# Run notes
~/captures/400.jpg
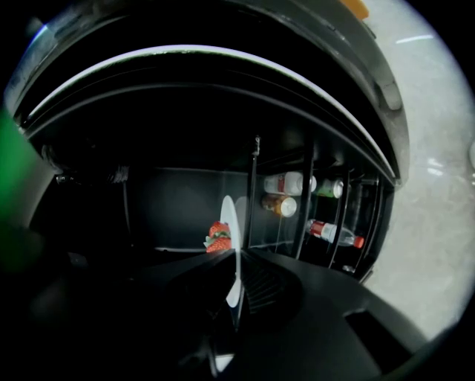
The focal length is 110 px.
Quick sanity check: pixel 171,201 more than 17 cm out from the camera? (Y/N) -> Y
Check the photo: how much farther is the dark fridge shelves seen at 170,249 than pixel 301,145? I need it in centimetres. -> approx. 21.0 cm
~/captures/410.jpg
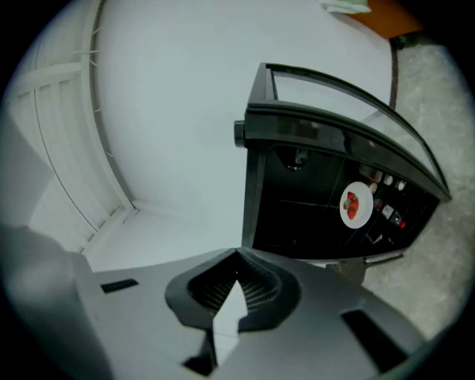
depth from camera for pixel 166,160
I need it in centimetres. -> approx. 82.8 cm
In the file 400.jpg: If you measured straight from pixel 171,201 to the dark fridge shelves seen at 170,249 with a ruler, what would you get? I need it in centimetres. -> approx. 16.4 cm
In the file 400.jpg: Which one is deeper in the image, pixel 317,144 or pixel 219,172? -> pixel 219,172
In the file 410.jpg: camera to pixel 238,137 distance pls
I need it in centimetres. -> approx. 13.9 cm
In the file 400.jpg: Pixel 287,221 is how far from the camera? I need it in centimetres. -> approx. 39.2 cm
